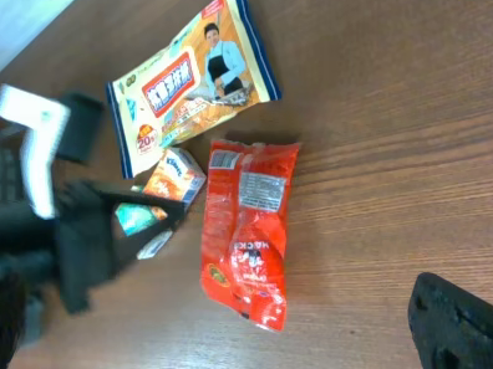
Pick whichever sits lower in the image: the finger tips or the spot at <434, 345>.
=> the spot at <434, 345>
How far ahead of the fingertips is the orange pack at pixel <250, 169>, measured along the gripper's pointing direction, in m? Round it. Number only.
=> 0.25
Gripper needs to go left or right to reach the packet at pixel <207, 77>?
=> left
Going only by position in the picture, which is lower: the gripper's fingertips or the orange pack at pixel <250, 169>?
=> the gripper's fingertips
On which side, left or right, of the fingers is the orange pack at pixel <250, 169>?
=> right
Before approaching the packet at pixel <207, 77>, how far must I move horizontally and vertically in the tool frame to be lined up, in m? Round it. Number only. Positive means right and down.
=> -0.01, 0.04
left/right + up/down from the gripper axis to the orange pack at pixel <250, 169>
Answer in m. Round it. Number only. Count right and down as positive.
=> 0.03, 0.10
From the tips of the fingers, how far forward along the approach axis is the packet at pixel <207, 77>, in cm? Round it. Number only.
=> 34
